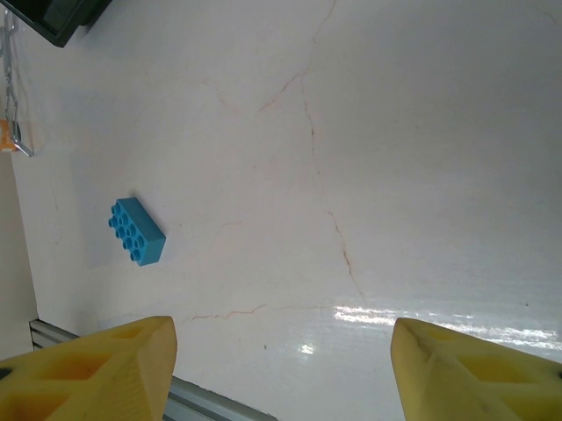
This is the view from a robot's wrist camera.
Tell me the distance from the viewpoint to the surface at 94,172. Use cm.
It's roughly 40.1 cm from the lens.
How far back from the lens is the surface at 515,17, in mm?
About 133 mm from the camera.
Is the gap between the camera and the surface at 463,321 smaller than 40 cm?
yes
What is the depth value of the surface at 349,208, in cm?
The surface at 349,208 sits about 19.0 cm away.
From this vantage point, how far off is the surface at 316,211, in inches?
8.0 in or so.
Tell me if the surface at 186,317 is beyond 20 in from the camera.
no
